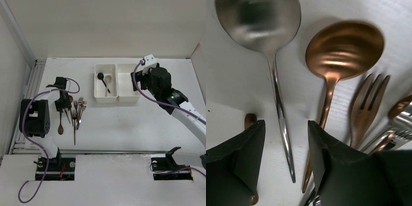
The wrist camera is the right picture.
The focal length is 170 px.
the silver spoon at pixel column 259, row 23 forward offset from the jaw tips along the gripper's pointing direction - 2.2 centimeters
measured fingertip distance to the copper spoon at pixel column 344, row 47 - 7.9 centimeters
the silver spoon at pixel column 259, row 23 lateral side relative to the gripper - Left
